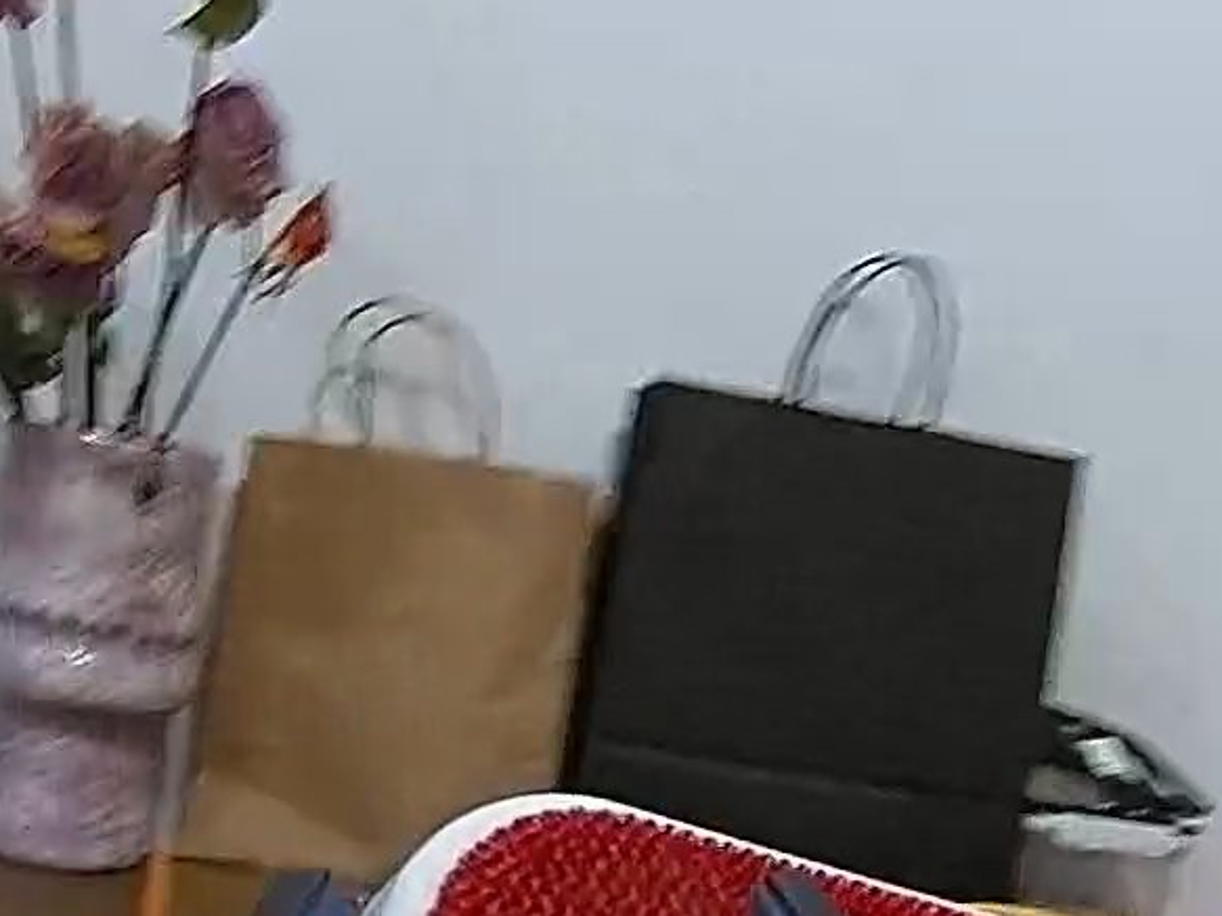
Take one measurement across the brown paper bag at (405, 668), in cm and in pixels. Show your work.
True size ≈ 20.5 cm
Edge pixels: (215, 640), (568, 692)
Size in pixels = sqrt((568 - 215)^2 + (692 - 640)^2) = 357 px
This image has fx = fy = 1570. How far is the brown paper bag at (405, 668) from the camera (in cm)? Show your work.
Distance = focal length * true size / size in pixels = 1570 * 20.5 / 357 = 90.2 cm
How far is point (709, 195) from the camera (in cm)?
94.2
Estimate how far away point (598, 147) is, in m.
0.939
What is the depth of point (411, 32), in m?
0.933
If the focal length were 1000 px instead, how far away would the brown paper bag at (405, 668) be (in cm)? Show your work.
Distance = focal length * true size / size in pixels = 1000 * 20.5 / 357 = 57.4 cm
